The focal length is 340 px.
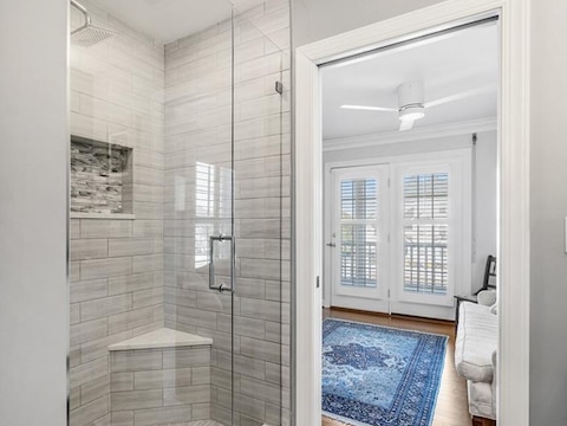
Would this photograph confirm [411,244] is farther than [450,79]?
Yes

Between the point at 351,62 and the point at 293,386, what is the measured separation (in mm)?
1741

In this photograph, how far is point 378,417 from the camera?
2.29 m

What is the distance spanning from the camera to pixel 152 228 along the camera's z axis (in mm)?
2096

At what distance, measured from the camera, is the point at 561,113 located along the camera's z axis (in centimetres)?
137

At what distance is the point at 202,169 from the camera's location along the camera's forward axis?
209cm

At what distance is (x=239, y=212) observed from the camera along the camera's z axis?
2011mm

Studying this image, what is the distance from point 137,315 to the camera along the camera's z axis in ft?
6.54

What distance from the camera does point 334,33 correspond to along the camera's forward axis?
70.1 inches

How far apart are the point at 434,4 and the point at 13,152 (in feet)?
5.59

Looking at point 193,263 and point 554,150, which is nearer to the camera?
point 554,150

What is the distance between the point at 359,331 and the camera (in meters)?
4.15

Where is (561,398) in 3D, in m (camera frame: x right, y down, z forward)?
(1.01, 0.68, 1.34)

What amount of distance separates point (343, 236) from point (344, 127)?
5.49 ft

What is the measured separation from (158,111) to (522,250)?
2.02 metres

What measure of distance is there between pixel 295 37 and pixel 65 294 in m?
1.70

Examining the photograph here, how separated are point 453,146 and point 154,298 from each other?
431 centimetres

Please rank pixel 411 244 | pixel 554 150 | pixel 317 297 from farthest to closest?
pixel 411 244, pixel 317 297, pixel 554 150

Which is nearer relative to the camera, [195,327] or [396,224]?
[195,327]

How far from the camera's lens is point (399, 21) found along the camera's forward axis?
164 centimetres

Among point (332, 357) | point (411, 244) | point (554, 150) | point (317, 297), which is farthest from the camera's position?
point (411, 244)

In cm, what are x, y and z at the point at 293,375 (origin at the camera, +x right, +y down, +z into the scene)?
(5, 88, 184)

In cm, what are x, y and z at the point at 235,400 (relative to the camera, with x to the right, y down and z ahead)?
(-28, 109, 193)
